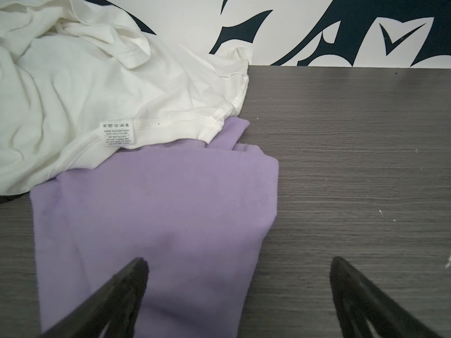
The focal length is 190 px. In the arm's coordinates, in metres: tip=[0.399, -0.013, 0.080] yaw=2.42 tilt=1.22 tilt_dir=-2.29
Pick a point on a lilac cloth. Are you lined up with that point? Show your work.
Lilac cloth: at (177, 203)
Where the gripper would land, going straight down: (234, 291)
Error right in the picture ≈ -0.047 m
Error up in the picture ≈ 0.056 m
Picture right, in the arm's axes = (cos(yaw), sin(yaw)) = (cos(2.42), sin(2.42)) = (-0.751, 0.661)
Picture up, in the arm's axes = (-sin(yaw), cos(yaw)) = (-0.661, -0.751)
Move = error right × picture right + error up × picture up = -0.047 × (-0.751, 0.661) + 0.056 × (-0.661, -0.751) = (-0.002, -0.073) m
Target = tip + move = (0.399, -0.013) + (-0.002, -0.073) = (0.397, -0.086) m
Distance to move = √((-0.002)² + (-0.073)²) = 0.073 m
Lined up (within 0.02 m)? 0.073 ≥ 0.02, so no
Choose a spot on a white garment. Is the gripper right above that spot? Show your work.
White garment: at (61, 66)
Where the gripper would land, going straight down: (234, 291)
Error right in the picture ≈ -0.189 m
Error up in the picture ≈ 0.185 m
Picture right, in the arm's axes = (cos(yaw), sin(yaw)) = (cos(2.42), sin(2.42)) = (-0.751, 0.661)
Picture up, in the arm's axes = (-sin(yaw), cos(yaw)) = (-0.661, -0.751)
Move = error right × picture right + error up × picture up = -0.189 × (-0.751, 0.661) + 0.185 × (-0.661, -0.751) = (0.020, -0.264) m
Target = tip + move = (0.399, -0.013) + (0.020, -0.264) = (0.419, -0.277) m
Distance to move = √(0.020² + (-0.264)²) = 0.265 m
Lined up (within 0.02 m)? 0.265 ≥ 0.02, so no
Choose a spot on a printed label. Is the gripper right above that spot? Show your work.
Printed label: at (117, 129)
Where the gripper would land, going straight down: (234, 291)
Error right in the picture ≈ -0.119 m
Error up in the picture ≈ 0.127 m
Picture right, in the arm's axes = (cos(yaw), sin(yaw)) = (cos(2.42), sin(2.42)) = (-0.751, 0.661)
Picture up, in the arm's axes = (-sin(yaw), cos(yaw)) = (-0.661, -0.751)
Move = error right × picture right + error up × picture up = -0.119 × (-0.751, 0.661) + 0.127 × (-0.661, -0.751) = (0.005, -0.174) m
Target = tip + move = (0.399, -0.013) + (0.005, -0.174) = (0.404, -0.187) m
Distance to move = √(0.005² + (-0.174)²) = 0.174 m
Lined up (within 0.02 m)? 0.174 ≥ 0.02, so no
